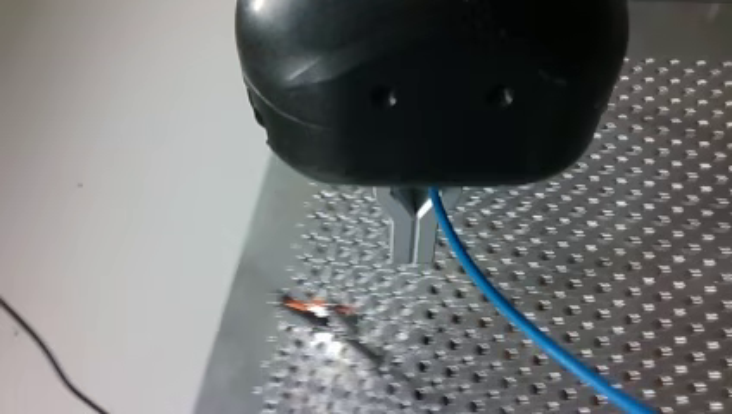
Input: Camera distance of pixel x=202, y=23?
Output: Depth: 23.0 in.
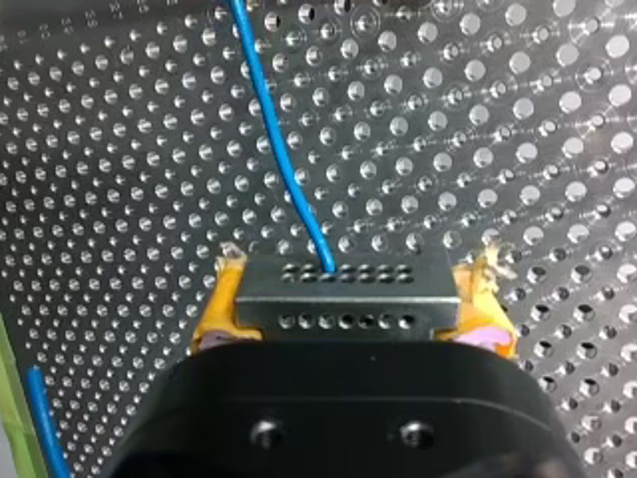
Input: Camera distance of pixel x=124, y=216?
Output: Depth: 15.7 in.
